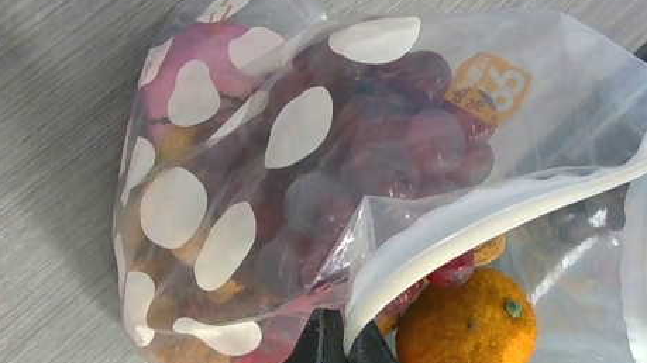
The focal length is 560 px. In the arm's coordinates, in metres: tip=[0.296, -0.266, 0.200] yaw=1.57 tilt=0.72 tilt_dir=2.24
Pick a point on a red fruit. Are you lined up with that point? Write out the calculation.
Red fruit: pixel (434, 139)
Going straight down, the gripper lands at: (145, 158)
Gap right in the picture ≈ 0.034 m
Gap up in the picture ≈ 0.043 m
Picture right, in the arm's axes = (cos(yaw), sin(yaw)) = (cos(1.57), sin(1.57)) = (0.001, 1.000)
Picture up, in the arm's axes = (-sin(yaw), cos(yaw)) = (-1.000, 0.001)
Move = gap right × picture right + gap up × picture up = 0.034 × (0.001, 1.000) + 0.043 × (-1.000, 0.001) = (-0.043, 0.034) m
Goal = tip + move = (0.296, -0.266) + (-0.043, 0.034) = (0.253, -0.232) m
Length of the move = √((-0.043)² + 0.034²) = 0.055 m
Lined up (within 0.02 m)? 0.055 ≥ 0.02, so no
